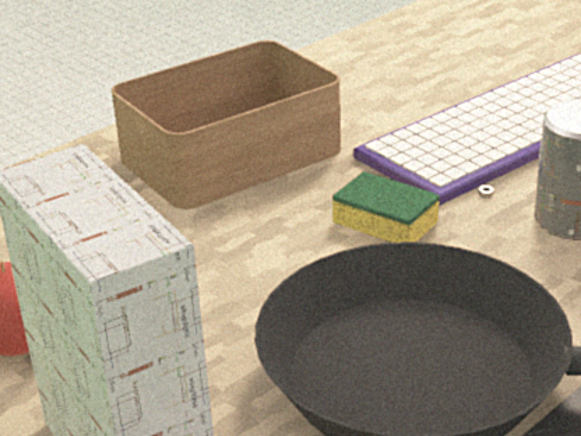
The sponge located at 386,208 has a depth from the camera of 1.01 metres.
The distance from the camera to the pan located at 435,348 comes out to 0.88 metres.
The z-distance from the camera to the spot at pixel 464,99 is 1.26 metres.
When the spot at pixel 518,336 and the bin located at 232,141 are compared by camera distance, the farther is the bin located at 232,141.
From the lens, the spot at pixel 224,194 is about 1.10 metres away.
